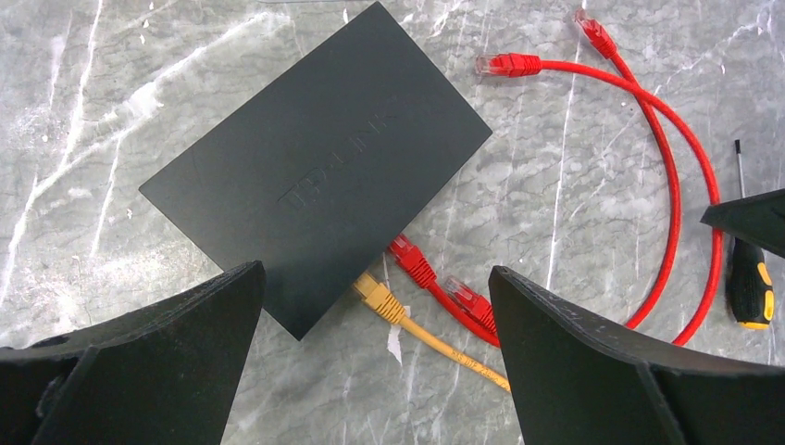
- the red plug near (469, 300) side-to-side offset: 2.0 inches right
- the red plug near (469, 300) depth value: 9.3 inches
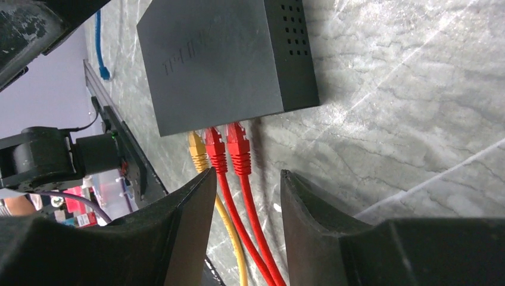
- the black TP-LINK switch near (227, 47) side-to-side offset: 0.4 inches left
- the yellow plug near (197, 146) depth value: 7.9 inches
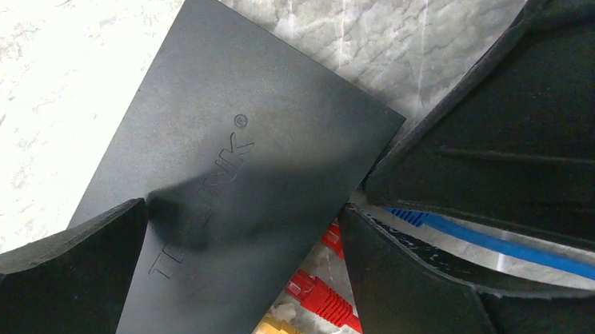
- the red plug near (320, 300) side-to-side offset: 1.4 inches right
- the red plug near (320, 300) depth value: 6.1 inches
